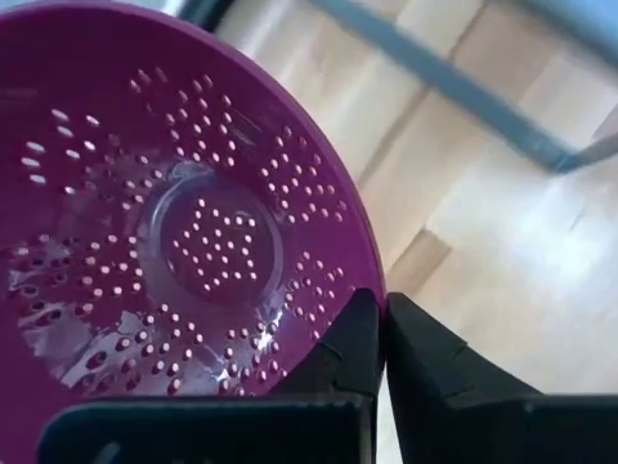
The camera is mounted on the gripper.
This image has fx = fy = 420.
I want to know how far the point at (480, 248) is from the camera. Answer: 23.4 cm
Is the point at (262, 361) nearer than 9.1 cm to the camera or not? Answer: no
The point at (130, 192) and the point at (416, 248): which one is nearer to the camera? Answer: the point at (130, 192)
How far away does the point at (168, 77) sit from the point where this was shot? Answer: 12.5 cm
